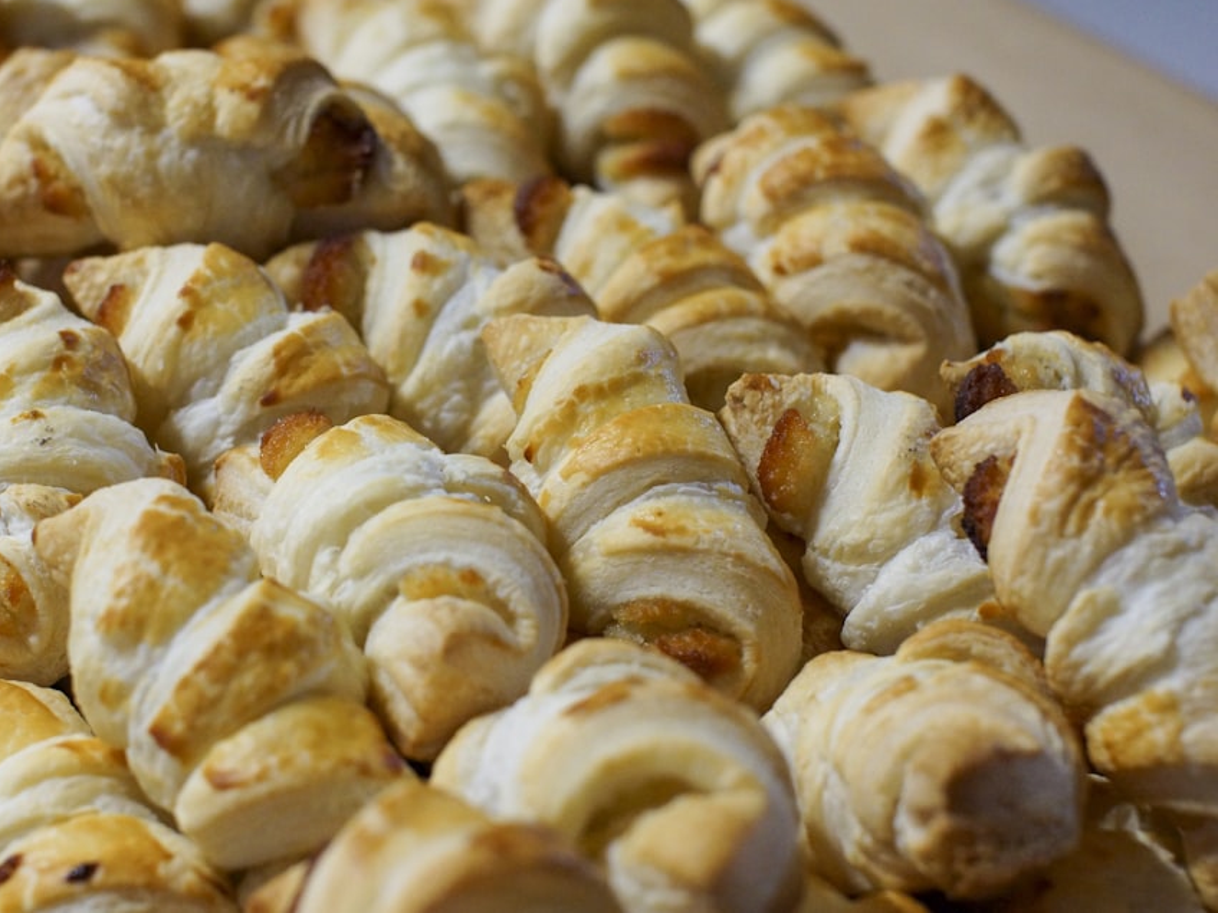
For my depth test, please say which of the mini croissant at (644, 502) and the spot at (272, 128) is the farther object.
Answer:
That would be the spot at (272, 128).
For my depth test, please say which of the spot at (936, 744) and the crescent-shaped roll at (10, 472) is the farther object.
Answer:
That would be the crescent-shaped roll at (10, 472).
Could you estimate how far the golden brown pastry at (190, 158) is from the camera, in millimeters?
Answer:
Maybe 393 mm.
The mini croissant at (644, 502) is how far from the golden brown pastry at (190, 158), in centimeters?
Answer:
Estimated: 10.5 cm.
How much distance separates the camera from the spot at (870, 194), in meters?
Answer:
About 0.422 m.
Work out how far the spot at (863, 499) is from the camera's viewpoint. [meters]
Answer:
Depth: 0.351 m.
